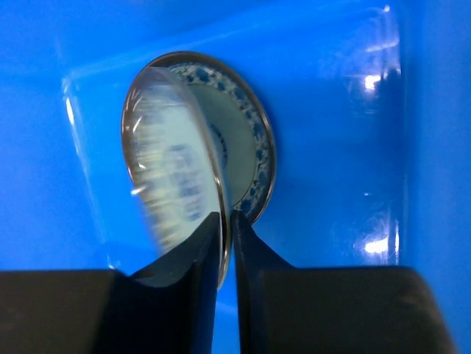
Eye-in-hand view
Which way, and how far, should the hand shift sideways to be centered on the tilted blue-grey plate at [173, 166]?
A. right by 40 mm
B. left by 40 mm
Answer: B
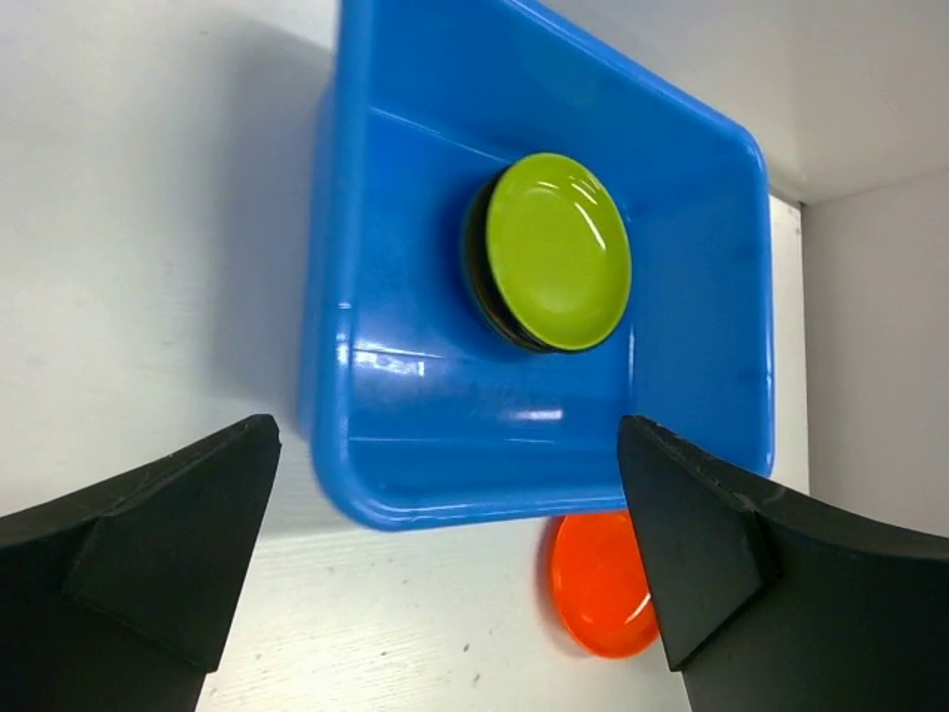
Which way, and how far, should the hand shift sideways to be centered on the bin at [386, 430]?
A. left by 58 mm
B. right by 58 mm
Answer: A
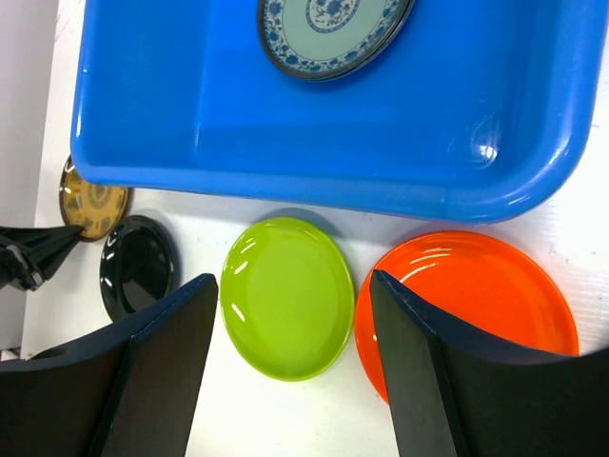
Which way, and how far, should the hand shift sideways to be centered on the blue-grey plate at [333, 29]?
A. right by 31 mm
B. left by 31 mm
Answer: A
